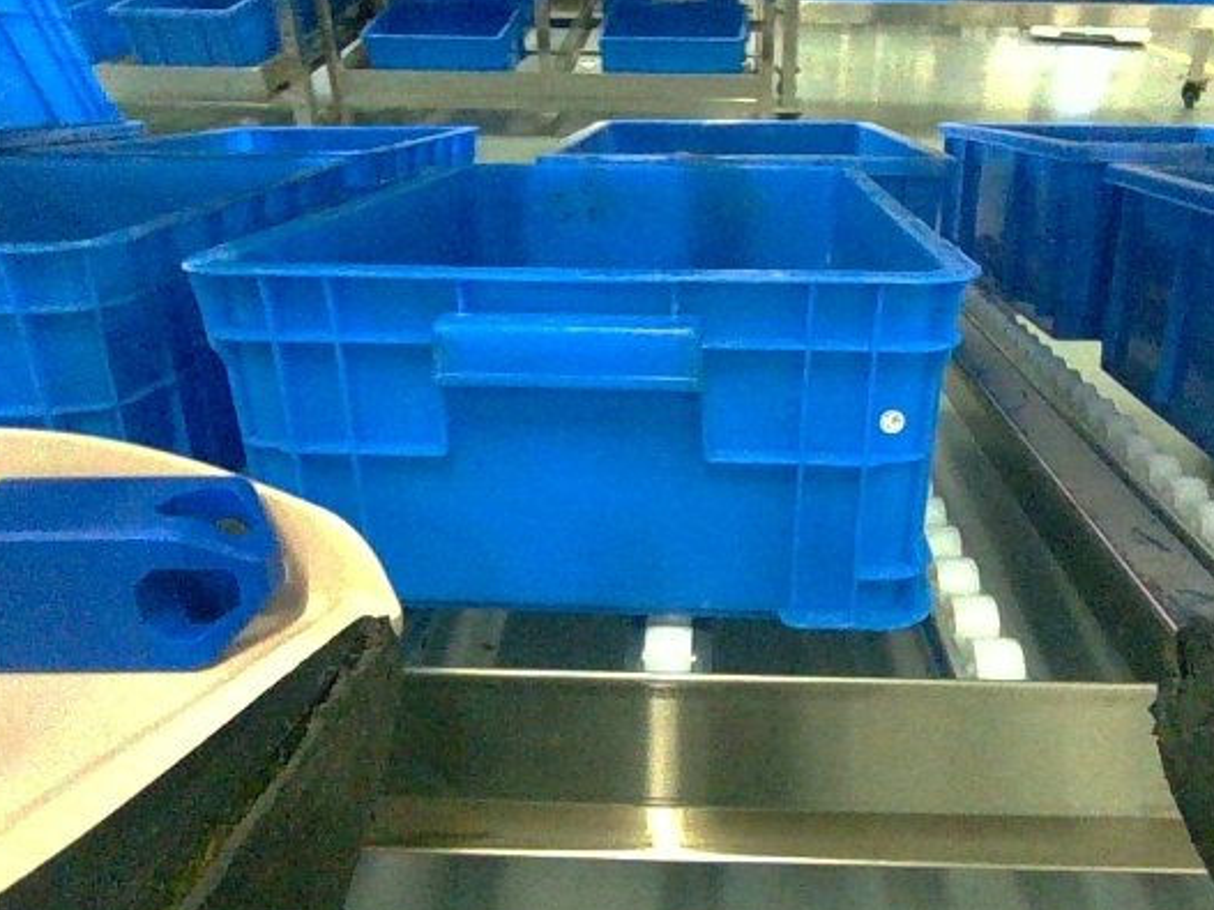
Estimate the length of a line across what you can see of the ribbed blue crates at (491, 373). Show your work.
Real span ≈ 29.7 cm
Edge pixels: (221, 357), (938, 401)
Apparent span = √((938 − 221)² + (401 − 357)²) = 718 px
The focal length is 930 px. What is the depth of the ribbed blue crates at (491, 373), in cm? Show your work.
Distance from the camera = focal length × real span / apparent span = 930 × 29.7 / 718 = 38.5 cm
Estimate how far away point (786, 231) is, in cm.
76.2
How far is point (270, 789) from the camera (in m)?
0.07
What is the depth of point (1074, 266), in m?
0.86
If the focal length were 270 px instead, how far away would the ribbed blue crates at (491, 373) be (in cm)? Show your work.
Distance from the camera = focal length × real span / apparent span = 270 × 29.7 / 718 = 11.2 cm
